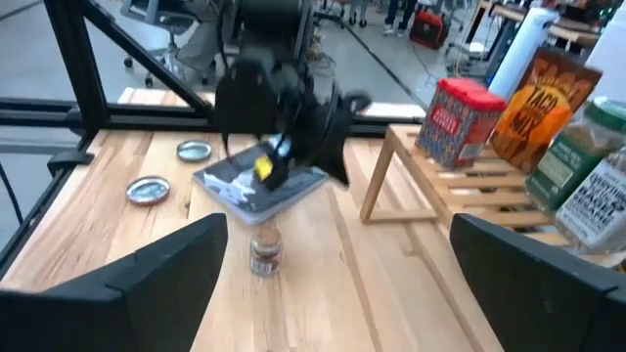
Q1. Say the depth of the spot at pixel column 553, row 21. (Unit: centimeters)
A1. 174.3 centimeters.

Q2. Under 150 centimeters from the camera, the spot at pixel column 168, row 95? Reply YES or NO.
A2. YES.

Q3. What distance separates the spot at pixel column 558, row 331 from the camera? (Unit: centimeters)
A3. 6.8 centimeters.

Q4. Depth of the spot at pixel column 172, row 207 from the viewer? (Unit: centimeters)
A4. 47.2 centimeters.

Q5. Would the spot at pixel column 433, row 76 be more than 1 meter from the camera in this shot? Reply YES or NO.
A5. YES.

